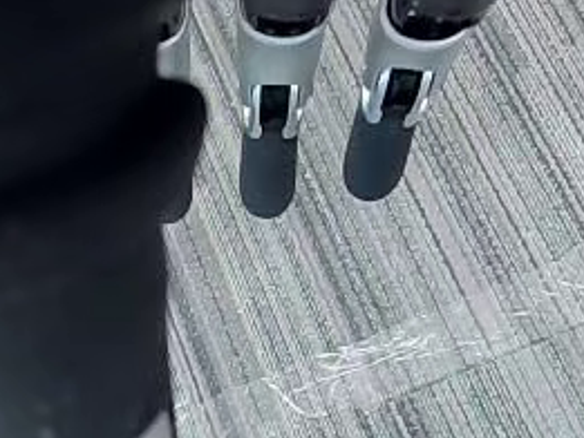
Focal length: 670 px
Measure the straight-line distance from the surface at (419, 282) to the surface at (256, 271).
A. 3.8 inches B. 5.7 inches

B. 5.7 inches

What is the distance between the camera and the surface at (502, 206)?
A. 24.7 inches B. 13.2 inches

A. 24.7 inches

camera to the surface at (558, 77) distance pls
A. 38.0 inches B. 26.0 inches

B. 26.0 inches

